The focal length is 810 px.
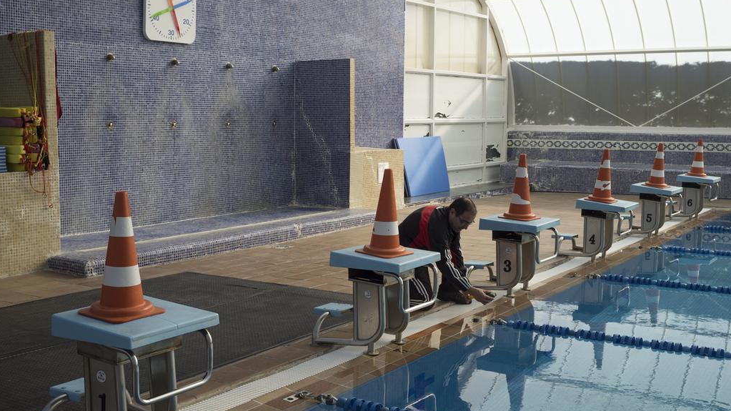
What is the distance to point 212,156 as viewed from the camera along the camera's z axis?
35.5 feet

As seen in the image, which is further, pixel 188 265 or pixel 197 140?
pixel 197 140

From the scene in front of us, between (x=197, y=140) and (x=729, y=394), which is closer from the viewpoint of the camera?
(x=729, y=394)

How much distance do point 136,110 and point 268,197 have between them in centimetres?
270

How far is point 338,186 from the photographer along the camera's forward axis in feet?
39.0

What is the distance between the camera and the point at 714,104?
17012mm

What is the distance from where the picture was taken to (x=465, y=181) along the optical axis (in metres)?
17.1

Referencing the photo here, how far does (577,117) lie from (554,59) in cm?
143

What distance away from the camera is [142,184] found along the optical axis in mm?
9825

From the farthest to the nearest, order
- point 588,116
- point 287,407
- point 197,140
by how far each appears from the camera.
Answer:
1. point 588,116
2. point 197,140
3. point 287,407

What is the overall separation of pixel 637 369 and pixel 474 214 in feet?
4.93

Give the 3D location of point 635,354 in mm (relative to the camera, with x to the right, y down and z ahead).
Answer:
(1824, 1009, 5421)

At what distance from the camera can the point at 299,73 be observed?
1201 cm

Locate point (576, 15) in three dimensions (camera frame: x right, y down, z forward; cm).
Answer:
(465, -420, 1771)

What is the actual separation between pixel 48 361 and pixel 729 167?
14591mm

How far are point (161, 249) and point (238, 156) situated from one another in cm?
307

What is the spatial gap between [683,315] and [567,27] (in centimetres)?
1260

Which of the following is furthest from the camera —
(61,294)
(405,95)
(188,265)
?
(405,95)

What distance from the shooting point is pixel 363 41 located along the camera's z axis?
44.3 ft

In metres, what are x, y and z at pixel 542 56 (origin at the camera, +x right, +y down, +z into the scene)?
(4.09, -3.43, 18.52)

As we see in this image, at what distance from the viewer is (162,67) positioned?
995cm

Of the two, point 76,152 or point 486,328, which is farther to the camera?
point 76,152

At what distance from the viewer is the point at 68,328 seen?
346cm
